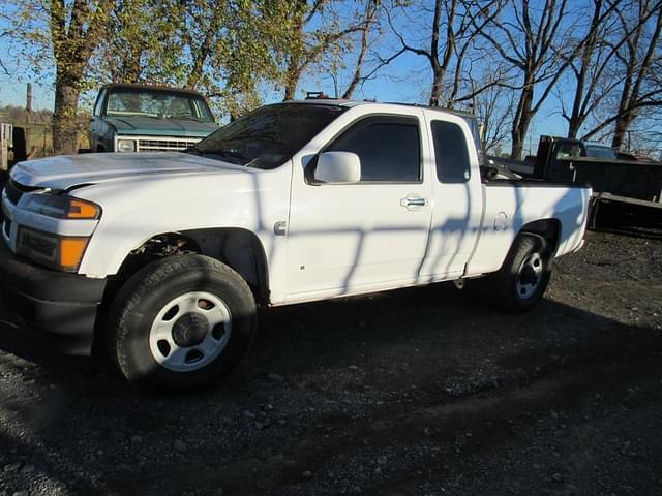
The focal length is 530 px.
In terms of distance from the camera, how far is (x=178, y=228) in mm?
3131

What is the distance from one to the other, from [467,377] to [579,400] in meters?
0.77

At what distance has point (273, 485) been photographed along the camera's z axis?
255 cm

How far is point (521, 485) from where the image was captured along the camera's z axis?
270 cm

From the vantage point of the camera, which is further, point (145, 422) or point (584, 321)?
point (584, 321)

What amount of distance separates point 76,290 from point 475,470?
235cm

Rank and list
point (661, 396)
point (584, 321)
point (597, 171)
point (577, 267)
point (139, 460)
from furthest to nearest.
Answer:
1. point (597, 171)
2. point (577, 267)
3. point (584, 321)
4. point (661, 396)
5. point (139, 460)

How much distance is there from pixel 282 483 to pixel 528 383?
217 centimetres

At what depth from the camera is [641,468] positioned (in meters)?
2.94

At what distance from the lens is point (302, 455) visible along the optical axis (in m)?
2.82

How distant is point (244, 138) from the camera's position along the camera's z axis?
4164mm

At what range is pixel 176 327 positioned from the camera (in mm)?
3248

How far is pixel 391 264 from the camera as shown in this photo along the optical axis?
13.6ft

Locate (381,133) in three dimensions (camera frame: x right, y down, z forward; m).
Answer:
(0.39, -0.88, 4.07)

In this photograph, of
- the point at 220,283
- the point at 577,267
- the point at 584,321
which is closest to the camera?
the point at 220,283

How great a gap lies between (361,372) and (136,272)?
1.74 meters

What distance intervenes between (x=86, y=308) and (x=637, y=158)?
19482 millimetres

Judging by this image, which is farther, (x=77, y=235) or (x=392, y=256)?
(x=392, y=256)

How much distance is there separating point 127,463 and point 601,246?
373 inches

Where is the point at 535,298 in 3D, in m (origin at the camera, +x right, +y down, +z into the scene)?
(2.17, 0.53, 5.62)

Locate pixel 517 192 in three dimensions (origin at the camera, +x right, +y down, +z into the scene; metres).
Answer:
(1.78, -0.53, 5.02)

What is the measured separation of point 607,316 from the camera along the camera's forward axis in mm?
5742

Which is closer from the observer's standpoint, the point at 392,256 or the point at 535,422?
the point at 535,422
